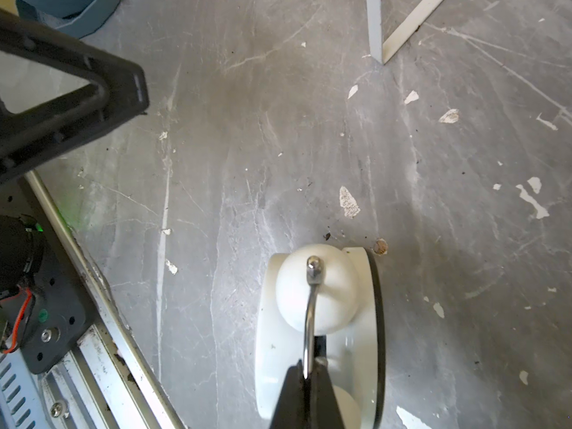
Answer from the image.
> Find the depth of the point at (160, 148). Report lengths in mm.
271
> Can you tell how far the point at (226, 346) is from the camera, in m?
0.22
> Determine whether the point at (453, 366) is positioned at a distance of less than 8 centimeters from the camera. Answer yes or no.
No.
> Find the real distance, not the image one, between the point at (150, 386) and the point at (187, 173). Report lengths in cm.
16
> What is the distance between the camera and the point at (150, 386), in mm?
233
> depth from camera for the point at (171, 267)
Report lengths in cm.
25
